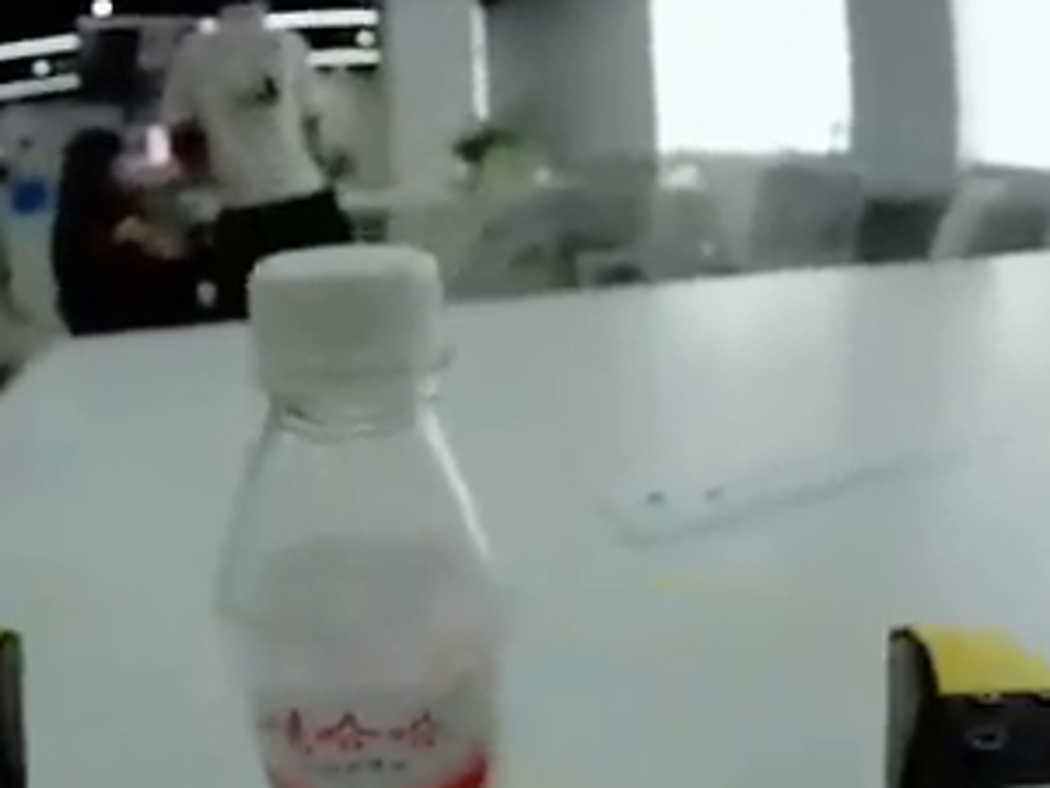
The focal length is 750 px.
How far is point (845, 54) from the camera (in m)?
2.803
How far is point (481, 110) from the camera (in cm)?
560.3
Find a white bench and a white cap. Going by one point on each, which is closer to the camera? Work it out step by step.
White bench: at (981, 415), depth ≈ 45.9 cm
White cap: at (348, 320), depth ≈ 11.1 cm
Comparison: 11.1 < 45.9
Closer: white cap
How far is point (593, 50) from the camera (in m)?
5.063
